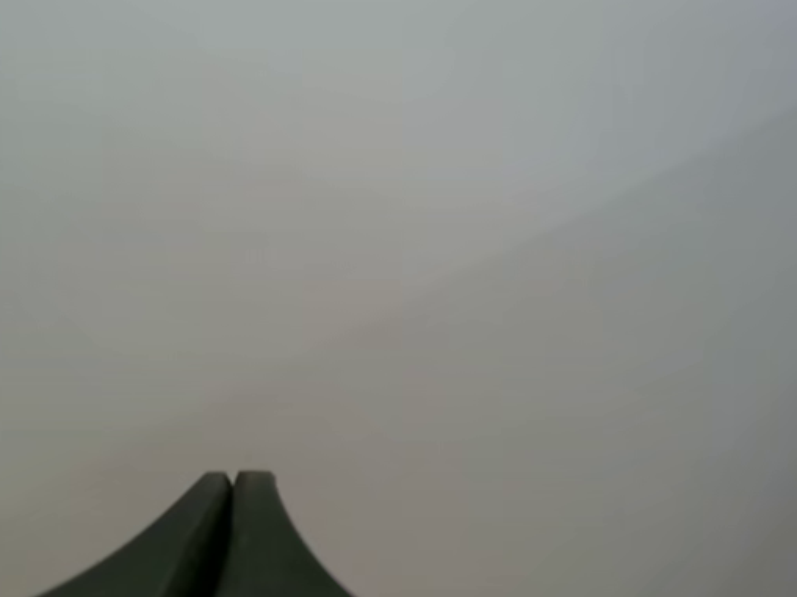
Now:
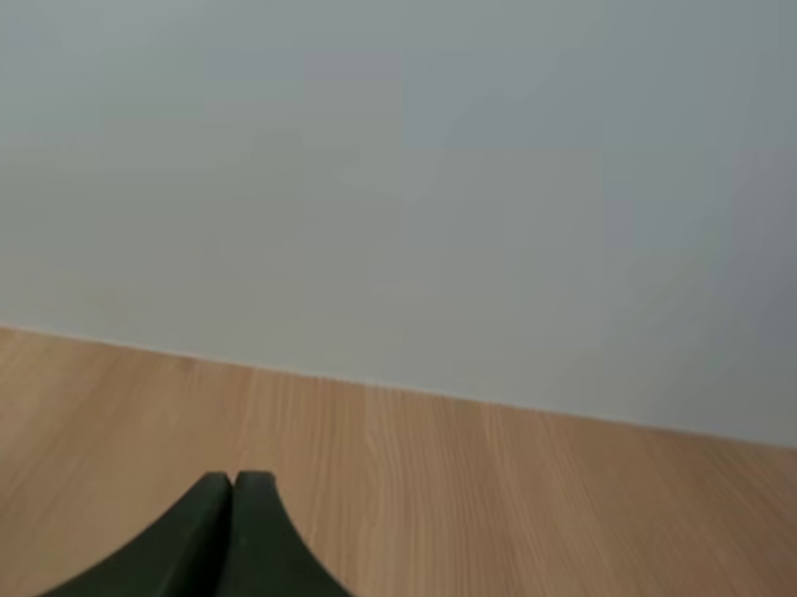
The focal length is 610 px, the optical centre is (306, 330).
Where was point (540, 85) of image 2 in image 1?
[454, 489]
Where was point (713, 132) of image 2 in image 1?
[597, 536]
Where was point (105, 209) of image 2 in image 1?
[68, 562]
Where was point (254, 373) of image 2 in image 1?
out of view
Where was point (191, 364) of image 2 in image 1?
out of view
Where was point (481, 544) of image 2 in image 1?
out of view
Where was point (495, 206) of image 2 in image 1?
[421, 585]
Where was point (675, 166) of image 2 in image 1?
[572, 561]
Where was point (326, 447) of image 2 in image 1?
out of view
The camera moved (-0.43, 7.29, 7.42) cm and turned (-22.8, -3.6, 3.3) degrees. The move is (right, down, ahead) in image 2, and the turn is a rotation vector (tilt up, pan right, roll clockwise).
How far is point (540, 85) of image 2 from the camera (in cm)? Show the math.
Match in image 1: (454, 489)
Lens distortion: small
With the camera's turn undone = (454, 489) rotated by (22.8, 3.6, -3.3) degrees = (494, 233)
Disparity in y = 233 - 85 = 148 px
Pixels from centre = 233 - 330 = -97 px
Depth = (focal length · move down - pixels from centre · move ahead) / disparity = (610 · 7.29 - (-97) · 7.42) / 148 = (4446.9 - (-719.74)) / 148 = 5166.64 / 148 = 34.9 cm
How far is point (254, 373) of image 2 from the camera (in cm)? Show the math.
Match in image 1: out of view, so can't triangulate
Depth by eye ≈ 43.7 cm
